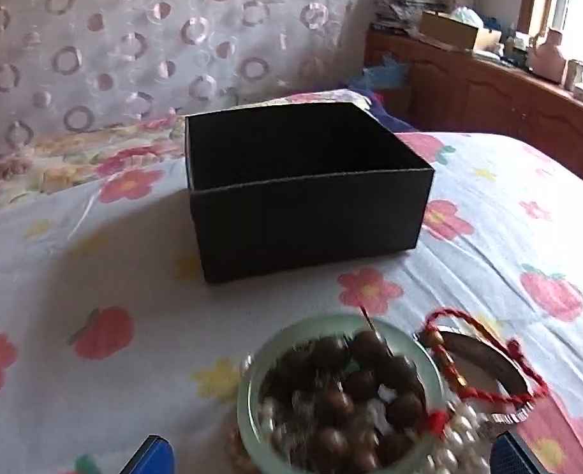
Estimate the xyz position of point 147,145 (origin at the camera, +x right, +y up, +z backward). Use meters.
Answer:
(-0.430, 0.289, -1.111)

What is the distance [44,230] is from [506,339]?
1.076ft

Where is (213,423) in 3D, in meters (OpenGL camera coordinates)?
(-0.033, -0.073, -0.144)

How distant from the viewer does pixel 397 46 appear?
1876mm

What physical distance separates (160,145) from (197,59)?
38.92 inches

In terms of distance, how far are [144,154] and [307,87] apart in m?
1.318

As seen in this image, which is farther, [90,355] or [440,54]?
[440,54]

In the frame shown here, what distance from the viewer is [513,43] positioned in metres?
1.515

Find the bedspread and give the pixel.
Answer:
(556,249)

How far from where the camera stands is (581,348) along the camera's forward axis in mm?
171

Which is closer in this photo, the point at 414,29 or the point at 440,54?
the point at 440,54

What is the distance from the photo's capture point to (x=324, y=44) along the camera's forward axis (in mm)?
2001

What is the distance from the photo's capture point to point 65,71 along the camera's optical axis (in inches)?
62.21

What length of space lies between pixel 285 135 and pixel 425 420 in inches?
9.22

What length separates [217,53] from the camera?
1869 millimetres

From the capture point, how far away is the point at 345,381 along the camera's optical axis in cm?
12.8

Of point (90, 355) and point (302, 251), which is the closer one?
point (90, 355)

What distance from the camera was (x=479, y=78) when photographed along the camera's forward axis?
144.6 cm
